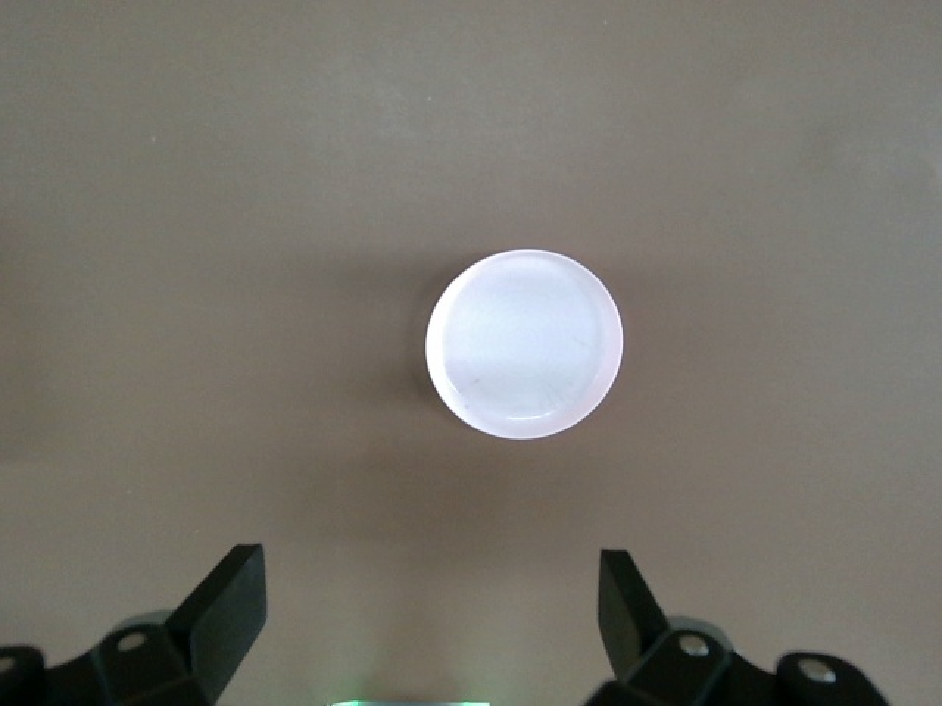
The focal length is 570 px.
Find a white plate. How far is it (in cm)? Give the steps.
Position in the image: (524, 330)
Endpoints: (455, 413), (593, 275)
Apparent size = sqrt((593 - 455)**2 + (413 - 275)**2) = 195 px
Actual size ~ 18.5 cm
Depth = focal length * actual size / apparent size = 570 * 18.5 / 195 = 54.1 cm
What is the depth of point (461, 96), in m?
0.489
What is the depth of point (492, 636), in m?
0.642
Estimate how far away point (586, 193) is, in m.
0.516
